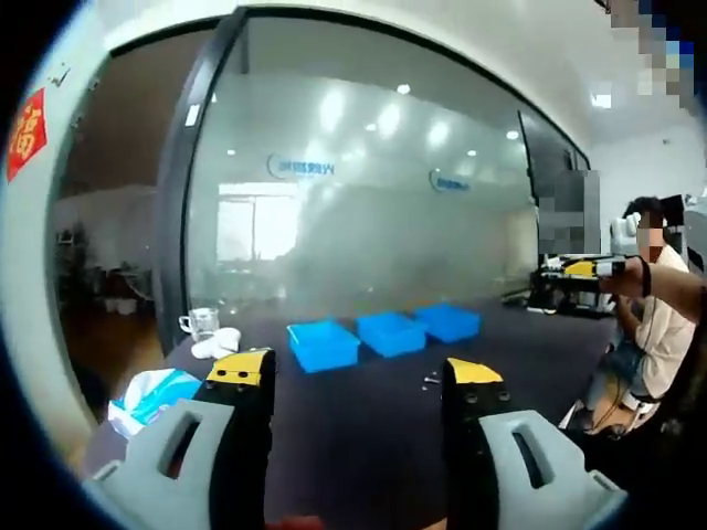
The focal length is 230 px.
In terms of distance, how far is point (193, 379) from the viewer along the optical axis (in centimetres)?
22.5

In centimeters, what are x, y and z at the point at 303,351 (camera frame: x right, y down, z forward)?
(-10.2, 17.3, 38.6)

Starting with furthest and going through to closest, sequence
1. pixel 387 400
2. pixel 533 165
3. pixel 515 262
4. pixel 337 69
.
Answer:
pixel 515 262 > pixel 337 69 > pixel 533 165 > pixel 387 400

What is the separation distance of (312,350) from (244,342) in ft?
0.803

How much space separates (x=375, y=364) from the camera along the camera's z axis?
42.9cm

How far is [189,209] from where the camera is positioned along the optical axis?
609 mm

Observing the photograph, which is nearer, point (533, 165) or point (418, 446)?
point (418, 446)

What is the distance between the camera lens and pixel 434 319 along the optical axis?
65.4 cm

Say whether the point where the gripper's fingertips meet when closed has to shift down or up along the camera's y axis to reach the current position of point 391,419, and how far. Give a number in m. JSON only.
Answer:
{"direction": "down", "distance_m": 0.170}

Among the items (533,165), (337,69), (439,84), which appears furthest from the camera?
(439,84)

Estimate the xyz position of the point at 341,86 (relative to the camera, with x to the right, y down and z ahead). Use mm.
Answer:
(-77, -694, 787)

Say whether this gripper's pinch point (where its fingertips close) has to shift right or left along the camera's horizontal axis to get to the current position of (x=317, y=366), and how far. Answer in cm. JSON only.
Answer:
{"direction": "left", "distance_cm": 7.7}

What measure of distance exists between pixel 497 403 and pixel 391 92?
1.129m

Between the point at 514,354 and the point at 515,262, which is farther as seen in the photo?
the point at 515,262

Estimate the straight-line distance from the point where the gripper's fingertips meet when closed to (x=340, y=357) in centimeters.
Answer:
32.9

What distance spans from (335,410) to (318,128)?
33.21 inches

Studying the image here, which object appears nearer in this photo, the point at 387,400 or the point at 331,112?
the point at 387,400

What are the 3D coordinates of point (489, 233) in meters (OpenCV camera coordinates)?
(0.658, -0.108, 1.061)

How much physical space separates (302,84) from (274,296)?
0.813 m

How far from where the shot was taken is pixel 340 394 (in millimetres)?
321

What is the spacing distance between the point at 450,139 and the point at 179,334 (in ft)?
4.478

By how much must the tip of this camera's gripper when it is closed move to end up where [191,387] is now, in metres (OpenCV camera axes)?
(-0.218, 0.123, 0.086)

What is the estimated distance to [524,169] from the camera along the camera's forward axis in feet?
3.991

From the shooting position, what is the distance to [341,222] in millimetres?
798

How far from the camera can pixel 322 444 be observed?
20.5 centimetres

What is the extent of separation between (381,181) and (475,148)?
63.0cm

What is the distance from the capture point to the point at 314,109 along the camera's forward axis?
75.3cm
